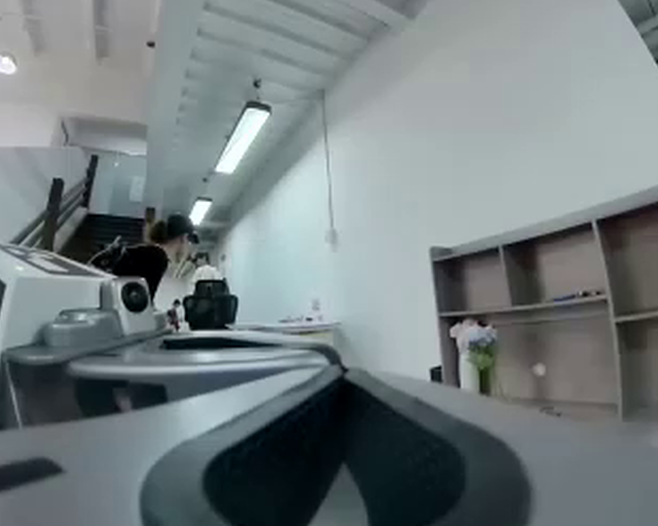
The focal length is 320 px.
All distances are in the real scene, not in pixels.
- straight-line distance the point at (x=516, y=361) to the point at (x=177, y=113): 2.95 m
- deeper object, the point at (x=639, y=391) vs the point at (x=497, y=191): The point at (x=497, y=191)
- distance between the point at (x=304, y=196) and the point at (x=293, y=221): 0.28 m
